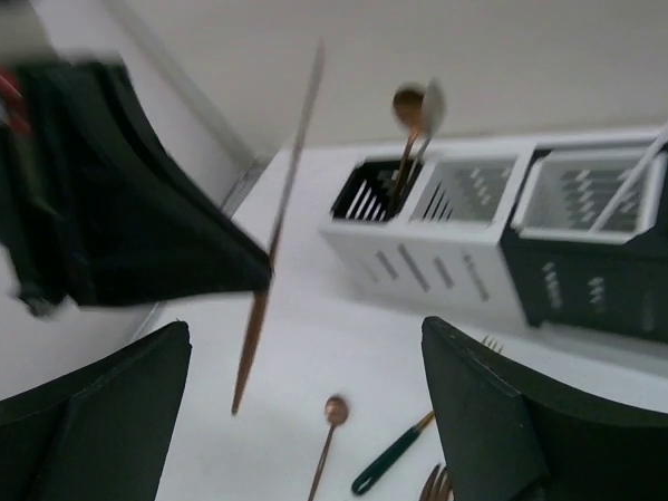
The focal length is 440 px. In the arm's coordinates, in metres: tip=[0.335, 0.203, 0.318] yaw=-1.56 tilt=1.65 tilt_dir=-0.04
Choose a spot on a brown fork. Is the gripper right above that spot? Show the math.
Brown fork: pixel (436, 490)
Where the gripper would land: below the picture
Error right in the picture ≈ -0.042 m
Error up in the picture ≈ 0.038 m
Picture right, in the arm's axes = (cos(yaw), sin(yaw)) = (cos(-1.56), sin(-1.56)) = (0.011, -1.000)
Picture up, in the arm's axes = (-sin(yaw), cos(yaw)) = (1.000, 0.011)
Move = error right · picture right + error up · picture up = -0.042 · (0.011, -1.000) + 0.038 · (1.000, 0.011) = (0.038, 0.042) m
Goal = tip + move = (0.335, 0.203) + (0.038, 0.042) = (0.373, 0.245) m
Length of the move = √(0.038² + 0.042²) = 0.057 m
Lined up (within 0.02 m)? 0.057 ≥ 0.02, so no
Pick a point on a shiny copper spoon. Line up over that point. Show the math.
Shiny copper spoon: pixel (337, 407)
Where the gripper would land: below the picture
Error right in the picture ≈ -0.128 m
Error up in the picture ≈ 0.133 m
Picture right, in the arm's axes = (cos(yaw), sin(yaw)) = (cos(-1.56), sin(-1.56)) = (0.011, -1.000)
Picture up, in the arm's axes = (-sin(yaw), cos(yaw)) = (1.000, 0.011)
Move = error right · picture right + error up · picture up = -0.128 · (0.011, -1.000) + 0.133 · (1.000, 0.011) = (0.132, 0.129) m
Goal = tip + move = (0.335, 0.203) + (0.132, 0.129) = (0.467, 0.332) m
Length of the move = √(0.132² + 0.129²) = 0.185 m
Lined up already (within 0.02 m)? 0.185 ≥ 0.02, so no
